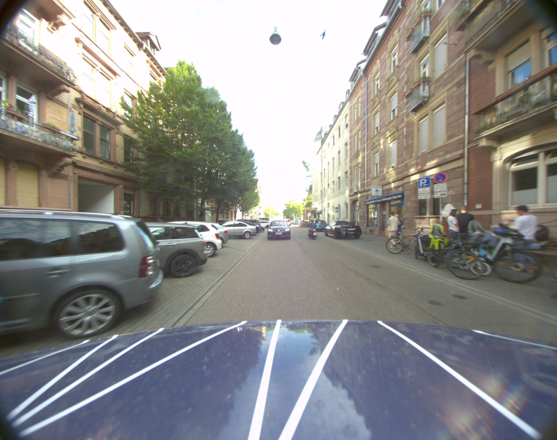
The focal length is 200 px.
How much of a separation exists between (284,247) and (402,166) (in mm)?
9479

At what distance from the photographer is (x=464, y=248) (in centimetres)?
477

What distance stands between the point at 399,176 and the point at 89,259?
1554cm

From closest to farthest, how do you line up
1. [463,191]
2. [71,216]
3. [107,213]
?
1. [463,191]
2. [71,216]
3. [107,213]

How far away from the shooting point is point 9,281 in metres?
2.20

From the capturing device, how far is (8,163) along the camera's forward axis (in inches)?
334

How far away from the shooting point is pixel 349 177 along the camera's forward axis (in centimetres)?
2262

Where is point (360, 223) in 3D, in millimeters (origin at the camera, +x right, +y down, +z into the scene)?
(8090, 97, 19594)

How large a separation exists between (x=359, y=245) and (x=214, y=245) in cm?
821

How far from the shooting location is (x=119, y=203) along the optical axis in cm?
1438

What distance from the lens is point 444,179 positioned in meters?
7.56

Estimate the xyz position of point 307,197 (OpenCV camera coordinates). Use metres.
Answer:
(8.75, -7.49, 60.59)

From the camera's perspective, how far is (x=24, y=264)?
2293 mm

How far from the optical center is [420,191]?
8.23 m

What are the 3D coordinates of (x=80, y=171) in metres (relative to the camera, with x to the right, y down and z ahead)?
(-11.77, -2.98, 11.55)

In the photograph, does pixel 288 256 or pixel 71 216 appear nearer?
pixel 288 256

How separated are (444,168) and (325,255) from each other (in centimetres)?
721

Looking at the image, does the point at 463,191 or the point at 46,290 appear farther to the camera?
the point at 463,191

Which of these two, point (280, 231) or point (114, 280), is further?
point (280, 231)

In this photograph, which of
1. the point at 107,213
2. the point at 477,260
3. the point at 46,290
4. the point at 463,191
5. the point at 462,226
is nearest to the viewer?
the point at 46,290

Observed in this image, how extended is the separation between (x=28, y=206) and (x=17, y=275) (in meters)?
11.4

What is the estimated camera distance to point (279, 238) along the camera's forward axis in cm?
1508

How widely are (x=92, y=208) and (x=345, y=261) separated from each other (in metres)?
17.7
